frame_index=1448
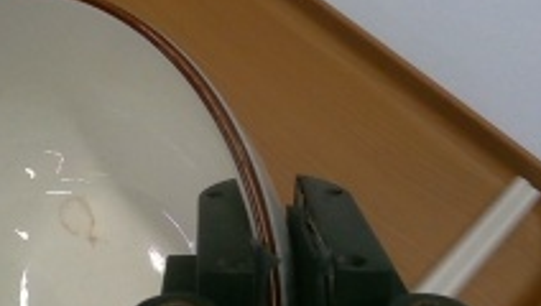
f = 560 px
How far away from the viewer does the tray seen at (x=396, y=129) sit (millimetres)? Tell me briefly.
It's roughly 227 mm from the lens.

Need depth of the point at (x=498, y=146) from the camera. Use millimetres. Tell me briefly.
Somewhere near 215 mm.

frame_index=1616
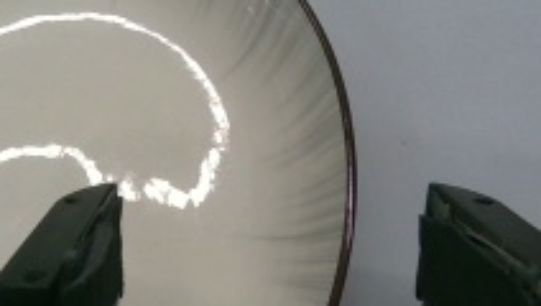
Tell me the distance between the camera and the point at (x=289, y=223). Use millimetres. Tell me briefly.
Estimated at 129 mm.

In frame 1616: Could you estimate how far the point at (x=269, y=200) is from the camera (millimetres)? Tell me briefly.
Roughly 136 mm from the viewpoint.

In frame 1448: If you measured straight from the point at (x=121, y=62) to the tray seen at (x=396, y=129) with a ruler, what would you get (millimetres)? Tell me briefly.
Approximately 137 mm.

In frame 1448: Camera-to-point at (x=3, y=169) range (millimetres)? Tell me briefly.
It's 157 mm away.

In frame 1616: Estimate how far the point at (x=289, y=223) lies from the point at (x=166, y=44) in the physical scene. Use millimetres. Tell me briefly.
Roughly 66 mm in a straight line.

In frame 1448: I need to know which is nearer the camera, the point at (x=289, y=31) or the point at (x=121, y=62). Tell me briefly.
It looks like the point at (x=121, y=62) is nearer.

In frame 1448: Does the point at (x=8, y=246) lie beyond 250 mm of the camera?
no

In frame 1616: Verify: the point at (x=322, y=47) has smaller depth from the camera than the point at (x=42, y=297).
no

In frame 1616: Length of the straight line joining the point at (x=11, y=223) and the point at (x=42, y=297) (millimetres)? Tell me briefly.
Estimated: 101 mm.

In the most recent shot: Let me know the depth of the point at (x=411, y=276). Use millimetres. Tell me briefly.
It's 137 mm away.

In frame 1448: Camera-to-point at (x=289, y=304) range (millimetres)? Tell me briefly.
Its depth is about 84 mm.

